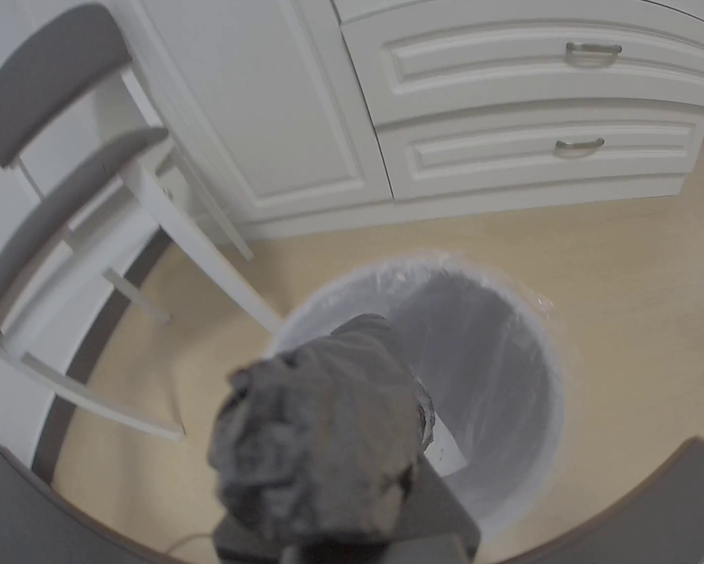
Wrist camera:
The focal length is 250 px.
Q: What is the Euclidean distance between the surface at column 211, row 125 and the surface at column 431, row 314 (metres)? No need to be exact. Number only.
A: 0.56
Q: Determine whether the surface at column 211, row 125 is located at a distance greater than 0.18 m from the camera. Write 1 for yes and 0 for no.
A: 1
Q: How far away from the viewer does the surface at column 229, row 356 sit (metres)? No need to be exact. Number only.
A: 0.53
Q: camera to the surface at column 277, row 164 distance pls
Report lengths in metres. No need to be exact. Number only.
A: 0.51
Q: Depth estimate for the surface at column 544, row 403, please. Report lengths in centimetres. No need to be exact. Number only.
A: 14
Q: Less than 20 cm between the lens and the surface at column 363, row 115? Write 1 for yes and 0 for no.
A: 0
